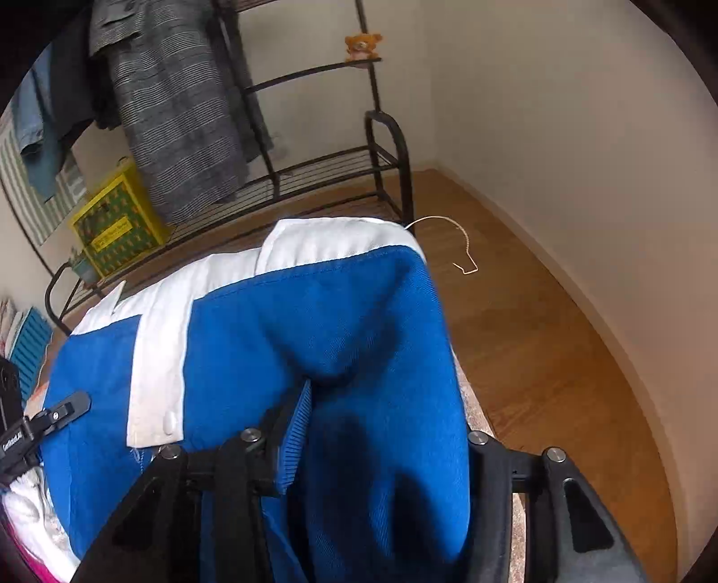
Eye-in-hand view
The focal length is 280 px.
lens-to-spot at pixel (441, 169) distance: 114.7 cm
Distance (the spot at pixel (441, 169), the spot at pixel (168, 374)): 133.0 cm
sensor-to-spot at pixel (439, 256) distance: 80.7 cm
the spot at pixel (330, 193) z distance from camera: 109.7 cm
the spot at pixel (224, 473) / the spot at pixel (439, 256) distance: 82.3 cm
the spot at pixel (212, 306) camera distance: 13.5 cm
